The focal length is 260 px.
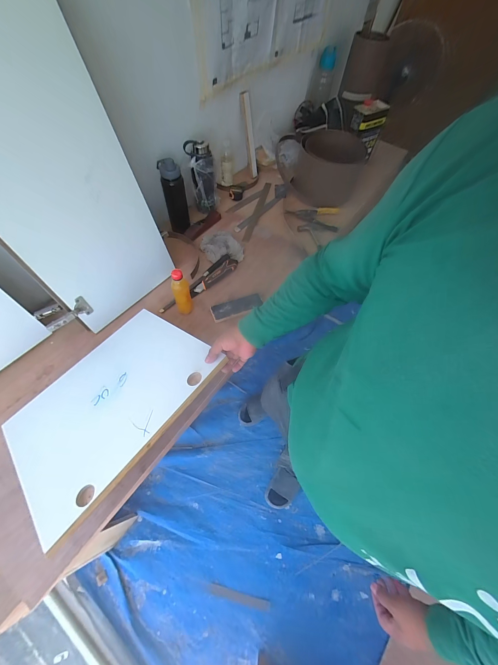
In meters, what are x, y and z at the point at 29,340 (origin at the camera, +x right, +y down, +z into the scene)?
(-0.649, 0.023, 0.761)

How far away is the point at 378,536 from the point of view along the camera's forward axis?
0.781 feet

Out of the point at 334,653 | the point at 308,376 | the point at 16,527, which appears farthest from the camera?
the point at 334,653

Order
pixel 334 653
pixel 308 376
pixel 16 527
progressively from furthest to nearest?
pixel 334 653 > pixel 16 527 > pixel 308 376

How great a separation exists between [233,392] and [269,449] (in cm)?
33.5

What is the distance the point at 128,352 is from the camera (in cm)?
69.6

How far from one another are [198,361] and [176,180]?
2.249 ft

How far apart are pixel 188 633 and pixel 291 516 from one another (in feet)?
1.763

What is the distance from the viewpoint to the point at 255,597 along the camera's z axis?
1.019m

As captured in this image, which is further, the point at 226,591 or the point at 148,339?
the point at 226,591

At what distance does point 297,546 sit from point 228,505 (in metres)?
0.326

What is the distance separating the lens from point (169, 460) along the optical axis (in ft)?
3.918

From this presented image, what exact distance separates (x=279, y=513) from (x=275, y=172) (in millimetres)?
1593

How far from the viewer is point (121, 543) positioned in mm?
1058

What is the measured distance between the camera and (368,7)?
4.378 ft

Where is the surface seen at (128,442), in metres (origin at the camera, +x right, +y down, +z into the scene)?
(-0.246, 0.225, 0.527)

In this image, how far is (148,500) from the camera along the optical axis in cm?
113.7

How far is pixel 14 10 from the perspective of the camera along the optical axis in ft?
1.601

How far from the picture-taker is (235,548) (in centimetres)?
107.8

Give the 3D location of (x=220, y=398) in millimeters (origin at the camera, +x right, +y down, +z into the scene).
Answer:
(-151, 352, 1367)

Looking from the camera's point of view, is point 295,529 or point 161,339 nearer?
point 161,339

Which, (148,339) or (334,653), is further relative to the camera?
(334,653)

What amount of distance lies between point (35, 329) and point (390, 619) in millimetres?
1078
